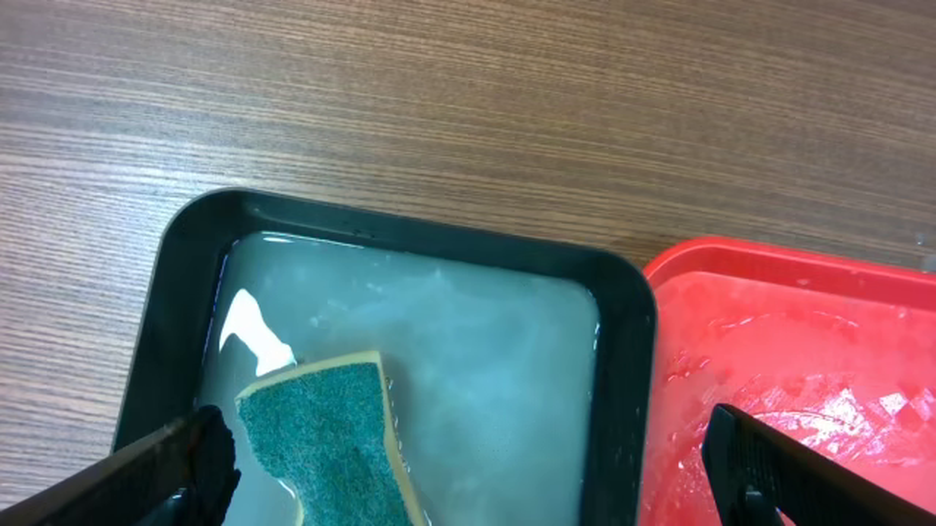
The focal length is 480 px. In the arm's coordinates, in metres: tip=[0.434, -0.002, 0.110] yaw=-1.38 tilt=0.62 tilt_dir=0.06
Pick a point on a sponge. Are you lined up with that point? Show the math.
Sponge: pixel (313, 411)
Where the gripper would land, going straight down: (441, 381)
Offset right in the image: about -0.049 m
Offset up in the image: about -0.009 m
Image right, in the arm's axes = (cos(yaw), sin(yaw)) = (cos(-1.38), sin(-1.38)) = (0.190, -0.982)
Image up, in the arm's axes = (-sin(yaw), cos(yaw)) = (0.982, 0.190)
Move = offset right * image right + offset up * image up = -0.049 * (0.190, -0.982) + (-0.009) * (0.982, 0.190) = (-0.018, 0.046) m
Target = tip + move = (0.434, -0.002) + (-0.018, 0.046) = (0.416, 0.044) m
Length of the move = sqrt((-0.018)^2 + 0.046^2) = 0.049 m
Lined up (within 0.02 m)? 0.049 >= 0.02, so no
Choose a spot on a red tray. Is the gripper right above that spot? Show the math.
Red tray: pixel (797, 338)
Where the gripper would land, going straight down: (441, 381)
Offset right in the image: about 0.174 m
Offset up in the image: about 0.020 m
Image right, in the arm's axes = (cos(yaw), sin(yaw)) = (cos(-1.38), sin(-1.38)) = (0.190, -0.982)
Image up, in the arm's axes = (-sin(yaw), cos(yaw)) = (0.982, 0.190)
Move = offset right * image right + offset up * image up = 0.174 * (0.190, -0.982) + 0.020 * (0.982, 0.190) = (0.053, -0.167) m
Target = tip + move = (0.434, -0.002) + (0.053, -0.167) = (0.487, -0.169) m
Length of the move = sqrt(0.053^2 + (-0.167)^2) = 0.175 m
Lined up (within 0.02 m)? 0.175 >= 0.02, so no
